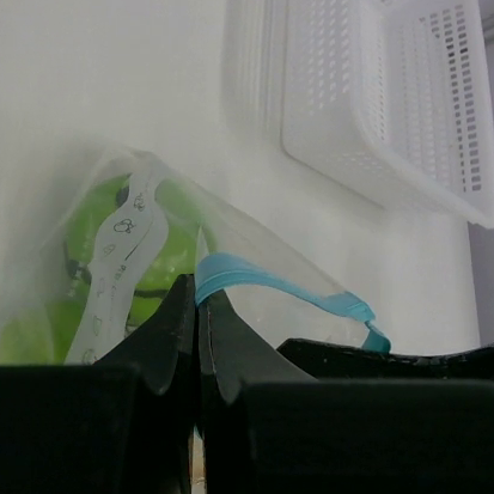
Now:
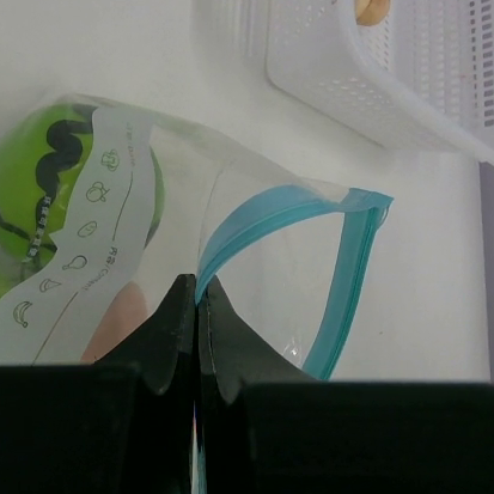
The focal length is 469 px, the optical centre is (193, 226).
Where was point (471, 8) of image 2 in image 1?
[455, 87]
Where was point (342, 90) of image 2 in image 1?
[349, 160]
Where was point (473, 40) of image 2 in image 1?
[457, 114]
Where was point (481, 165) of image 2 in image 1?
[470, 225]
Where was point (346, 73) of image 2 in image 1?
[354, 148]
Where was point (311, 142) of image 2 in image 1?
[320, 204]
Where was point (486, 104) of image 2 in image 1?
[472, 171]
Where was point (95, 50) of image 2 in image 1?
[142, 127]
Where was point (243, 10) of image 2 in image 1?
[261, 90]
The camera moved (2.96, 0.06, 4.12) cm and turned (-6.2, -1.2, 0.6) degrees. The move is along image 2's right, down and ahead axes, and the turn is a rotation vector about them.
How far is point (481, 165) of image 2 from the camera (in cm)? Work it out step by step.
Match in image 1: (470, 225)
Lens distortion: small
Corrected for the turn = (470, 225) rotated by (6.2, 1.2, -0.6) degrees = (485, 171)
Parallax in y = 171 − 165 = 6 px, too small to triangulate
Estimated depth ≈ 65.0 cm
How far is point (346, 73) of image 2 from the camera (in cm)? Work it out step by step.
Match in image 1: (354, 148)
Lens distortion: small
Corrected for the turn = (354, 148) rotated by (6.2, 1.2, -0.6) degrees = (368, 92)
Parallax in x = 368 − 346 = 22 px
Pixels from centre = 368 − 193 = 175 px
Depth = (focal length × move right − pixels from centre × move ahead) ÷ parallax = (469 × 2.96 − 175 × 4.12) ÷ 22 = (1388.24 − 721) ÷ 22 = 667.24 ÷ 22 = 30.3 cm
